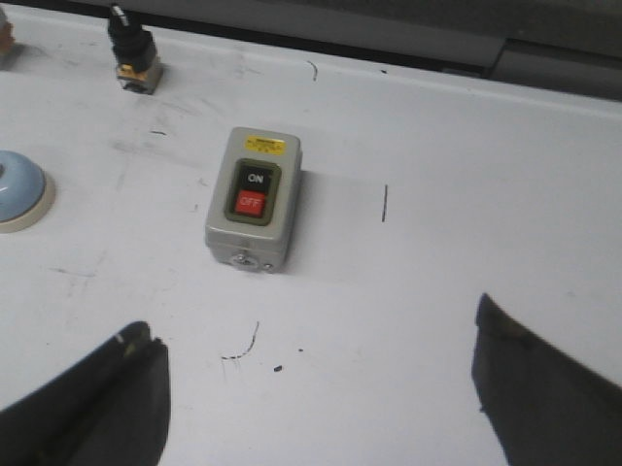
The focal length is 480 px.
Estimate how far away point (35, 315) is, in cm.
33.8
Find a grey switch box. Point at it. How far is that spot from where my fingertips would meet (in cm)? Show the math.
Where the fingertips would meet: at (320, 352), depth ≈ 11.7 cm
Grey switch box: at (251, 213), depth ≈ 32.8 cm
Forward = object depth - fingertip depth = 32.8 - 11.7 = 21.1 cm
Right of the fingertips ≈ -4.2 cm
Down from the fingertips ≈ -3.8 cm
Total distance = √(forward² + right² + down²) = √(21.1² + (-4.2)² + (-3.8)²) = 21.8 cm
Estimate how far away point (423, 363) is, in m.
0.338
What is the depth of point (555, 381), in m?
0.081
